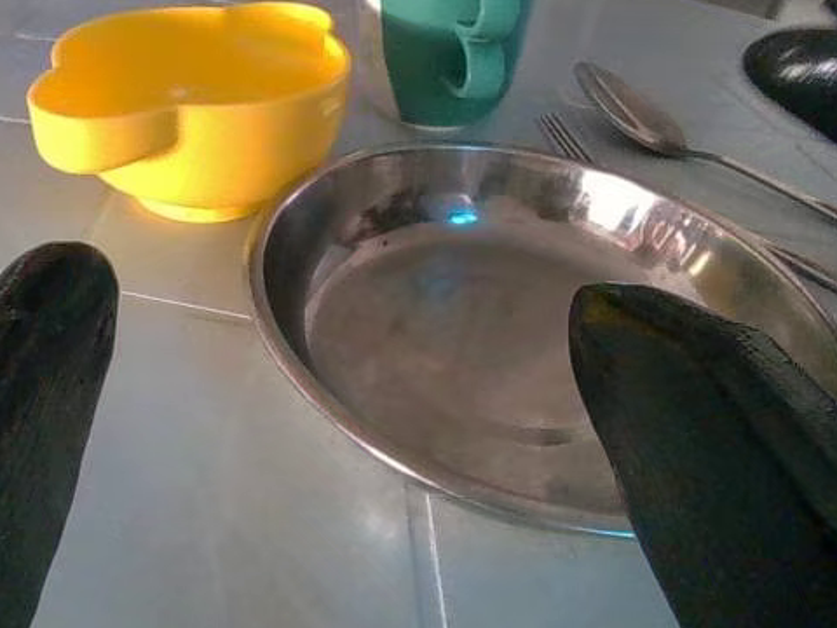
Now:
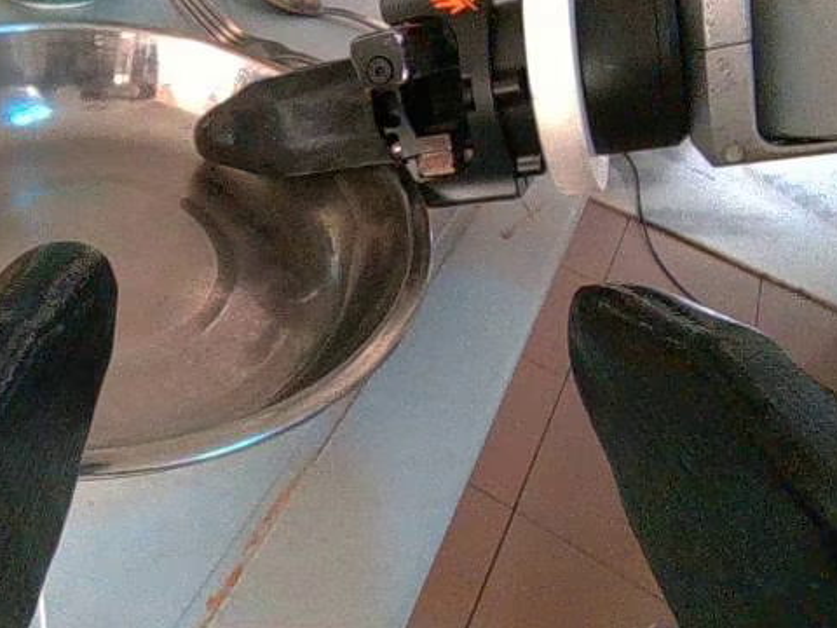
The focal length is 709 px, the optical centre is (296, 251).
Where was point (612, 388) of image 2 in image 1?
on the gripper
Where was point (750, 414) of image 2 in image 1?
on the gripper
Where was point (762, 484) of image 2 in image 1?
on the gripper
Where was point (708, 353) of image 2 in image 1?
on the gripper
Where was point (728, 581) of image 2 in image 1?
on the gripper
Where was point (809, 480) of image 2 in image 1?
on the gripper
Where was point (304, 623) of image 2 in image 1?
out of view
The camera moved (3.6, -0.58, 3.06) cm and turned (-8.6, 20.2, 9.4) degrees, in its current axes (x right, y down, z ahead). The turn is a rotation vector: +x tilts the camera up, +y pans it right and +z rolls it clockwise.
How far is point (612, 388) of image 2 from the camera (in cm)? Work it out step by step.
Match in image 1: it moves with the camera, so can't triangulate
Estimated depth: about 8.8 cm
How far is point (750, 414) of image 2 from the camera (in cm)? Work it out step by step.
Match in image 1: it moves with the camera, so can't triangulate
Estimated depth: about 6.6 cm
